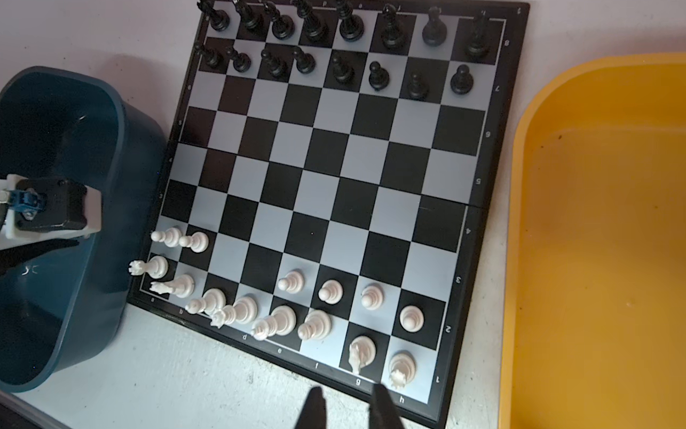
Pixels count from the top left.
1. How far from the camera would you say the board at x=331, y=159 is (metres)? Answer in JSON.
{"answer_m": 0.281}
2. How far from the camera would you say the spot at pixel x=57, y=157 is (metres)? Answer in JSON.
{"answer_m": 0.382}
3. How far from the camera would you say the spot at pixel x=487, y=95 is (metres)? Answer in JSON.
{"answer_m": 0.253}
